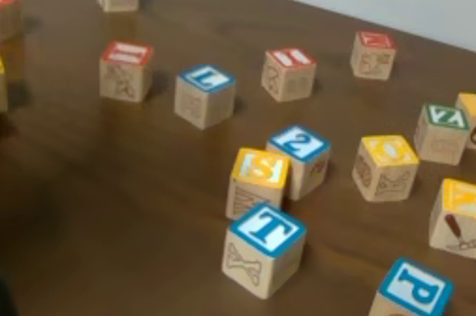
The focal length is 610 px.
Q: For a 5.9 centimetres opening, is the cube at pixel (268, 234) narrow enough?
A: yes
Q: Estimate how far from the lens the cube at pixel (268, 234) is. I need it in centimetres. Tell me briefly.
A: Maybe 30.2 centimetres.
